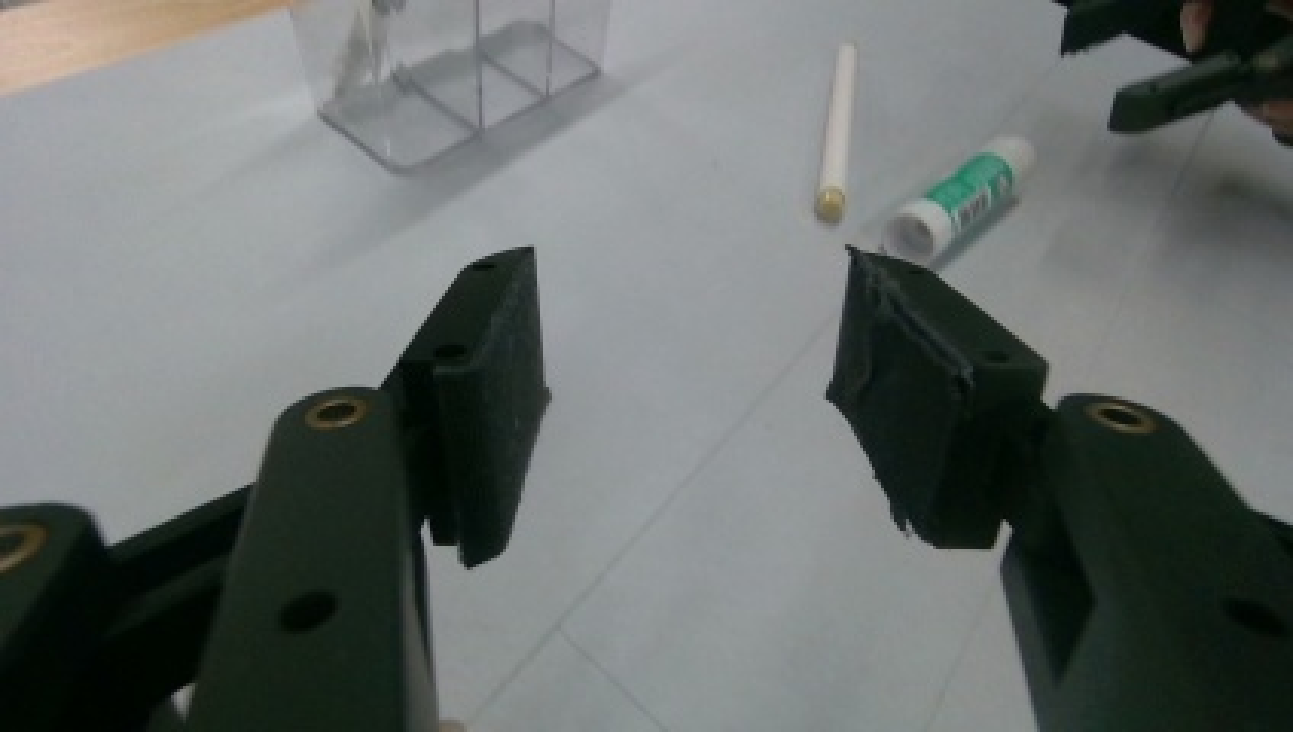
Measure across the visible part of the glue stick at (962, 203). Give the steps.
Actual size ≈ 2.1 cm
Opposite edges: (945, 181), (975, 220)
Apparent size = sqrt((975 - 945)^2 + (220 - 181)^2) = 49 px
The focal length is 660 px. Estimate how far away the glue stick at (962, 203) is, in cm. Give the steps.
Depth = focal length * actual size / apparent size = 660 * 2.1 / 49 = 28.3 cm
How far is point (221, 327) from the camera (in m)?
0.213
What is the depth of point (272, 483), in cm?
6.6
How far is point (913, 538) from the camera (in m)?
0.209
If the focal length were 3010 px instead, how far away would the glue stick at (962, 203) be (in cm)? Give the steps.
Depth = focal length * actual size / apparent size = 3010 * 2.1 / 49 = 129.0 cm
